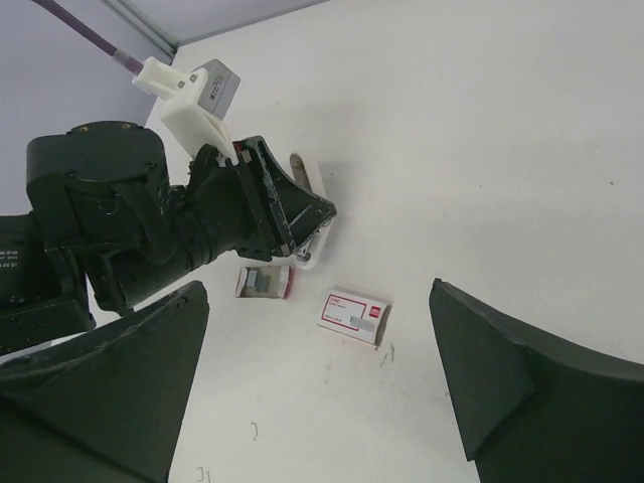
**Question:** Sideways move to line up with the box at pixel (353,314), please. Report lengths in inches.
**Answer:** That's 1.2 inches right.

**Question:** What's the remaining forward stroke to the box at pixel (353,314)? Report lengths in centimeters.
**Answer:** Around 10.3 centimeters to go.

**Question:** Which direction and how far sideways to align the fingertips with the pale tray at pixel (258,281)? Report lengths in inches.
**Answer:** Around 3.0 inches left.

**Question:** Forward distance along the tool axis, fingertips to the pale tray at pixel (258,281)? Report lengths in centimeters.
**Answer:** Approximately 18.0 centimeters.

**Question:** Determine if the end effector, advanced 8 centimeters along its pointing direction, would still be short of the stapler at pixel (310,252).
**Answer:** Yep.

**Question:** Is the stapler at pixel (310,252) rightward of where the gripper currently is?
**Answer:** Nope.

